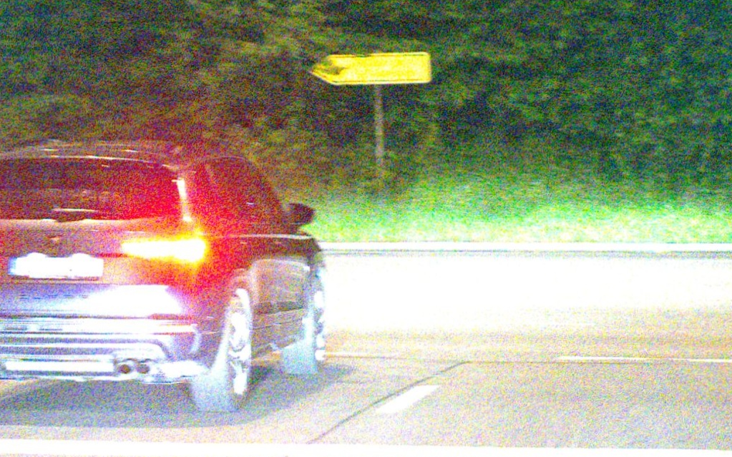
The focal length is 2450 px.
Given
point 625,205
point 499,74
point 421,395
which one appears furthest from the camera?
point 499,74

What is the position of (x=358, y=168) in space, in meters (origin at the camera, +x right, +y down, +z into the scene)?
(-0.12, -1.03, 42.33)

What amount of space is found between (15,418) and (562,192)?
27460 millimetres

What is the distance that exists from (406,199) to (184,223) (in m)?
27.8

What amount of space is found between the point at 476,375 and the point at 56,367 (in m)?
4.38

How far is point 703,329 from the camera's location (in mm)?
21699

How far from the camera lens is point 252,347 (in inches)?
555

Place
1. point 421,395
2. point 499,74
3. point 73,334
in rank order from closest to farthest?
point 73,334, point 421,395, point 499,74

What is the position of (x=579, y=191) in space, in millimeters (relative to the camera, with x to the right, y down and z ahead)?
(3482, -601, 40051)

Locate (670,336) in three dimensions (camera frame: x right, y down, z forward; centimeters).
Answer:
(257, 91, 2074)

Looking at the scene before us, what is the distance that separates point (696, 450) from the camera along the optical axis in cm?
1268

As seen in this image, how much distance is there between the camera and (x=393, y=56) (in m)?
41.2

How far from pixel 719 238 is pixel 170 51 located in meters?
11.6

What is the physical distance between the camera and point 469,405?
1478 centimetres

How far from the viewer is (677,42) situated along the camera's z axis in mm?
41411

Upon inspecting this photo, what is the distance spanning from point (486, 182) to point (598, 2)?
11.8 feet

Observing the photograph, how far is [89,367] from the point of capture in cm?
1329

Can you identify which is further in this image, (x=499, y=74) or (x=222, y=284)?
(x=499, y=74)

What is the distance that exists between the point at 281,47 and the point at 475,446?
2893 centimetres

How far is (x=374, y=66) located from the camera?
41299 millimetres

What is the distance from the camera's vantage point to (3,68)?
143 feet

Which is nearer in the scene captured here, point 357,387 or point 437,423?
point 437,423

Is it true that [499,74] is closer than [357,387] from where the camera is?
No
